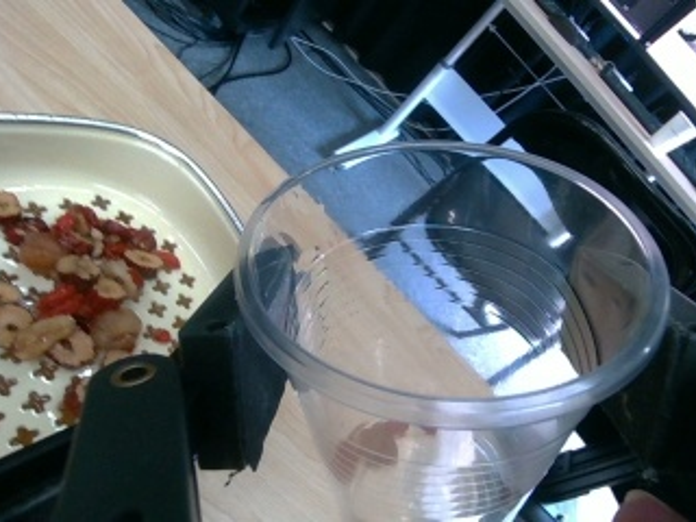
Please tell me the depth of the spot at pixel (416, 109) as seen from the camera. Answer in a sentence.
I'd estimate 192 centimeters.
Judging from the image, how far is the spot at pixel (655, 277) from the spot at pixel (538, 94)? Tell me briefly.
~179 centimeters
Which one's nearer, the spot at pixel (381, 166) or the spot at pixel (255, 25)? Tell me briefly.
the spot at pixel (381, 166)
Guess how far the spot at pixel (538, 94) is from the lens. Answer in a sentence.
I'd say 164 centimeters.
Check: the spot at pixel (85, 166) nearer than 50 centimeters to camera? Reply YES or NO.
YES.
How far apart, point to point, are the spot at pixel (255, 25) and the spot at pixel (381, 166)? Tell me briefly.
Around 174 centimeters, point to point.
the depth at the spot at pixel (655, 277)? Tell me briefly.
Around 7 centimeters.
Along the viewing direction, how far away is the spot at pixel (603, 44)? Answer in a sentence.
The camera is 143 centimeters from the spot at pixel (603, 44).
